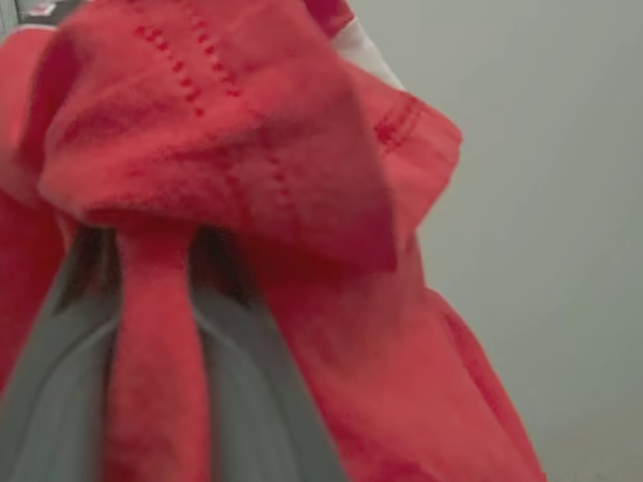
Point (605, 371): more than 1800 mm from the lens or not? Return a boolean.
Answer:
false
Which one is deeper in the image, point (571, 385) or point (505, 285)?
Answer:
point (571, 385)
Figure out whether point (522, 29) or point (617, 179) is nearer the camera.
Answer:
point (522, 29)
